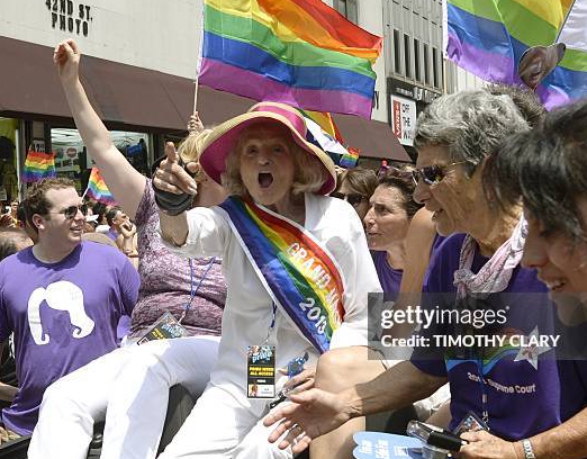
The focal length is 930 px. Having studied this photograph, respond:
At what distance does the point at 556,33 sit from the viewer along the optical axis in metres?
7.39

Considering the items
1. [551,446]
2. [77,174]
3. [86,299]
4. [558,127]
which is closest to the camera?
[558,127]

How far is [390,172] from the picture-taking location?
5.79 metres

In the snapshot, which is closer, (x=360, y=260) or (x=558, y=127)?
(x=558, y=127)

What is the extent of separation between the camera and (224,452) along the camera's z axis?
11.1 ft

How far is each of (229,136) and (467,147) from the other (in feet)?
4.05

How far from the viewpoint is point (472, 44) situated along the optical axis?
7041 mm

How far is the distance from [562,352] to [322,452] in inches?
37.0

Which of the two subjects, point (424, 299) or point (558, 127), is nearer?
point (558, 127)

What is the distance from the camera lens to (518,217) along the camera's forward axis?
9.15 ft

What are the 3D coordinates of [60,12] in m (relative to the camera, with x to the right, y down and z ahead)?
(-4.13, -3.83, 16.60)

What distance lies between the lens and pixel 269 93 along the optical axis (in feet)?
20.2

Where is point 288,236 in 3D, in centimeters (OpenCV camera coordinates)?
(-2, 3, 364)

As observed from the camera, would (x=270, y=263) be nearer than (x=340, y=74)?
Yes

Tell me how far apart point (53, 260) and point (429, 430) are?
9.04ft

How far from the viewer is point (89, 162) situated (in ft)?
57.3

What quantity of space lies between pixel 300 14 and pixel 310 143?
2802mm

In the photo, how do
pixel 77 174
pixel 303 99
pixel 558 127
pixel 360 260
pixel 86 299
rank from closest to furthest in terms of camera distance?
pixel 558 127 < pixel 360 260 < pixel 86 299 < pixel 303 99 < pixel 77 174

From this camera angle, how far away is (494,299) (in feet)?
9.02

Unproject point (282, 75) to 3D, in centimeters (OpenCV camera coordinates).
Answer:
(-7, -102, 621)

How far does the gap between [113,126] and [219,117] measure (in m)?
2.62

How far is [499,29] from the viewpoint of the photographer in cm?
706

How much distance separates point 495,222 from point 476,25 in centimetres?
462
